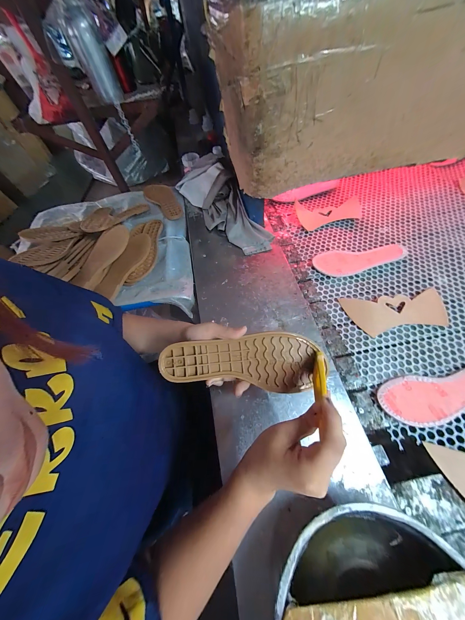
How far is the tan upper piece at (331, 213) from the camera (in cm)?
60.7
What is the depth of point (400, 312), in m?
0.435
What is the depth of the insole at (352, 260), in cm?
50.8
